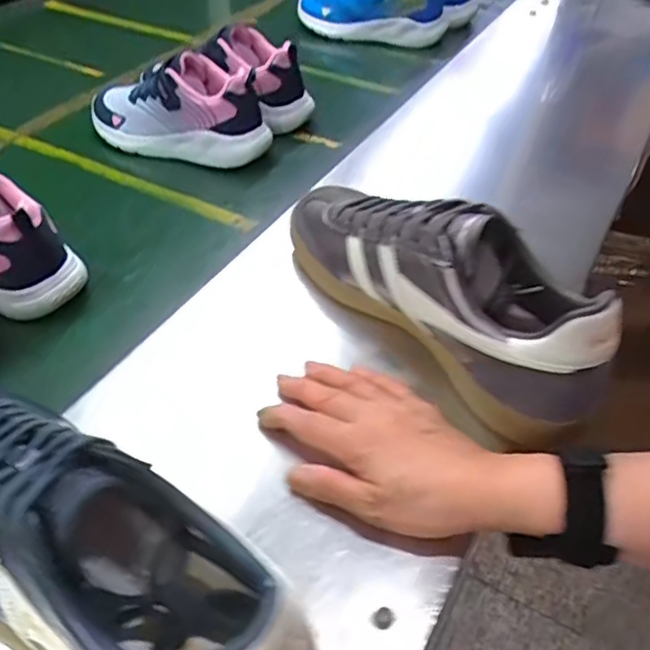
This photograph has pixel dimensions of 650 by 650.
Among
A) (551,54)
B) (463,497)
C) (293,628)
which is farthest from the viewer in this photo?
(551,54)

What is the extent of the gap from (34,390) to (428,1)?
0.787 m

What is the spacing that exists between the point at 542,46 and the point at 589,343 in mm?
949

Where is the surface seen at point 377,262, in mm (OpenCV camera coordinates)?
(37, -44, 450)

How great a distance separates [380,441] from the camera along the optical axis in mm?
363

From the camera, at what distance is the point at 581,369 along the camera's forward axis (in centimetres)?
35.2

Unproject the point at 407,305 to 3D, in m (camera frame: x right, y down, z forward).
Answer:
(0.057, -0.014, 0.434)

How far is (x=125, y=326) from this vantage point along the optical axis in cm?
55.9

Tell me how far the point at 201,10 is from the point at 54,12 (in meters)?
0.642

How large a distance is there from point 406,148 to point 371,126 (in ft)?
1.966

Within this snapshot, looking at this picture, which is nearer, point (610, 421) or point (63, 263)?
point (63, 263)

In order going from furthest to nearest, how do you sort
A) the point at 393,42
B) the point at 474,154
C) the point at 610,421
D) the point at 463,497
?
the point at 474,154, the point at 610,421, the point at 393,42, the point at 463,497

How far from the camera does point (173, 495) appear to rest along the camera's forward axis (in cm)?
28.2

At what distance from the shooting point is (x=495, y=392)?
0.391 metres

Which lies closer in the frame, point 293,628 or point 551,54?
point 293,628

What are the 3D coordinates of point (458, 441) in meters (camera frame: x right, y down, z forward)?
(0.078, 0.068, 0.368)

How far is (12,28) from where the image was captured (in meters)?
1.126

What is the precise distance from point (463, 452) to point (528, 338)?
2.95 inches

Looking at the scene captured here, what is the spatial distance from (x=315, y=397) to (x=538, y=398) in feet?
0.448

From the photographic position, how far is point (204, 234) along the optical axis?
612 millimetres

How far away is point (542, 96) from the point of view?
1.285 m

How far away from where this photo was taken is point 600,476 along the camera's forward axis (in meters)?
0.319
